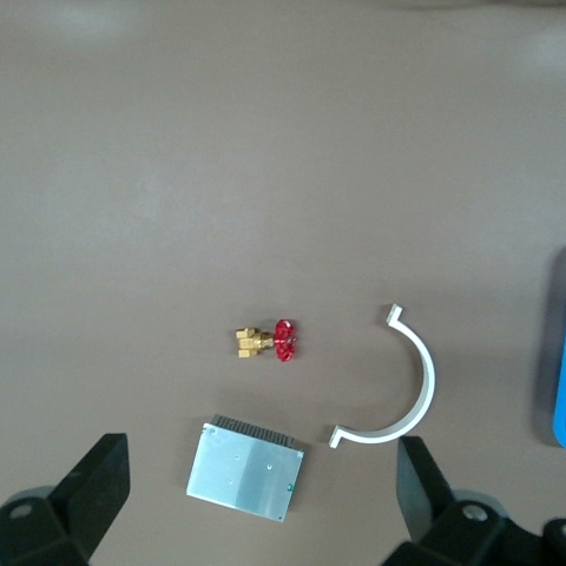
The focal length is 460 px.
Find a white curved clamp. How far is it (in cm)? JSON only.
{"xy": [375, 436], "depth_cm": 58.0}
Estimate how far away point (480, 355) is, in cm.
58.5
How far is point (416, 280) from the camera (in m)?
0.582
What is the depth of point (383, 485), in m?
0.604
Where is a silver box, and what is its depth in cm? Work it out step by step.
Pixel: (247, 465)
Edge pixels: (198, 453), (295, 482)
Apparent span = √((295 − 198)² + (482 − 453)²) = 101 px
True span ≈ 12.7 cm
Depth = focal length × true span ÷ apparent span = 460 × 12.7 ÷ 101 = 57.8 cm
